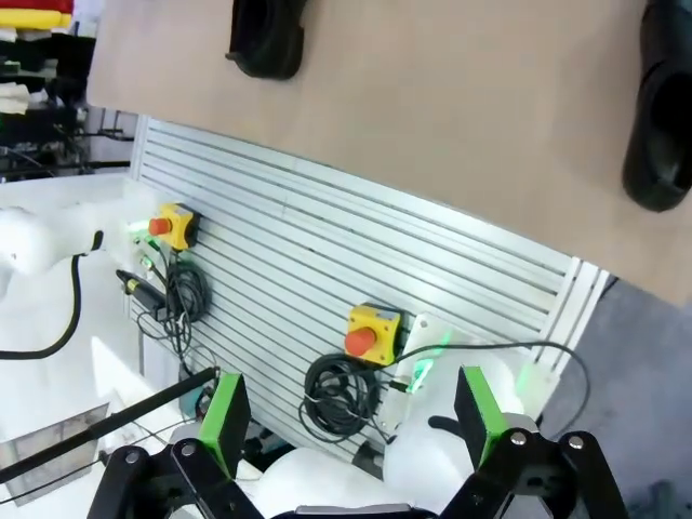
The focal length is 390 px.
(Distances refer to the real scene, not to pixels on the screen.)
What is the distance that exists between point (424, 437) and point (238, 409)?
1.014ft

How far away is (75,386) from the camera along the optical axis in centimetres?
190.5

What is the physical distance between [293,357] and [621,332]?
3.516ft

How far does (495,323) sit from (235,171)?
548 millimetres

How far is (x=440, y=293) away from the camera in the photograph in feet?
1.92

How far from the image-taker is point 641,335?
1.03 m

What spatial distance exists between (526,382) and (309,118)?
482mm

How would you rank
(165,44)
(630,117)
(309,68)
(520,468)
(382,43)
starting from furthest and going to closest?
(165,44), (309,68), (382,43), (630,117), (520,468)

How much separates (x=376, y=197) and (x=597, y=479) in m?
0.56

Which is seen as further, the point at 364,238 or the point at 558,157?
the point at 364,238

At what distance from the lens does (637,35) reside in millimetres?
272

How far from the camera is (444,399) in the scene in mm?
447

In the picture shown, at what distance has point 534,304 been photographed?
51.7 cm

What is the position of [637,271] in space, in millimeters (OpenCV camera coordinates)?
(307, 4, 332)

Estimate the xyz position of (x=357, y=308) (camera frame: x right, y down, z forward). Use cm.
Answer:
(1.9, 6.4, 61.4)

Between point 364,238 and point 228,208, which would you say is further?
point 228,208

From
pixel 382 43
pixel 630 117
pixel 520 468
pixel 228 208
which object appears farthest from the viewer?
pixel 228 208

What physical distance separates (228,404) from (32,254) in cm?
67.6

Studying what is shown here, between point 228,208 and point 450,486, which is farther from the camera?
point 228,208

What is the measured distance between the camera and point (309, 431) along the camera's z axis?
74.8 centimetres

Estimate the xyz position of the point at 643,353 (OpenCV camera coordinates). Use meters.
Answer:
(1.016, 0.289, 1.038)

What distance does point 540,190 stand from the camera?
369 millimetres

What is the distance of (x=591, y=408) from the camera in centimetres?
115.8
